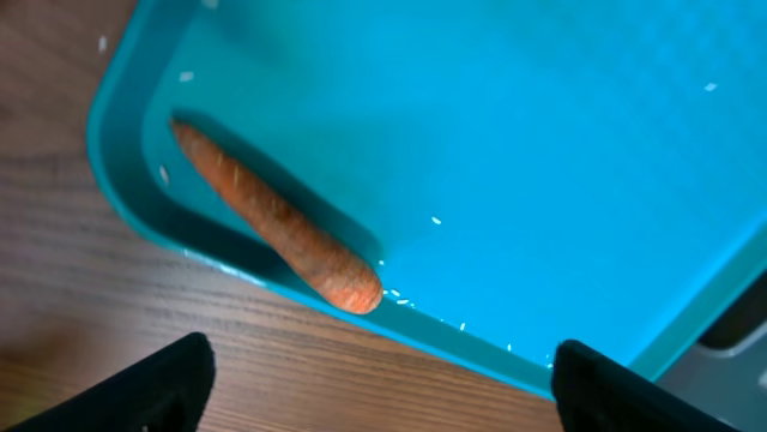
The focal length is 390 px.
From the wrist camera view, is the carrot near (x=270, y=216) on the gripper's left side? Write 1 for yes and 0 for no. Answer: 1
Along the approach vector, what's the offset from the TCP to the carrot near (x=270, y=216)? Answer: Roughly 0.082 m ahead of the tips.
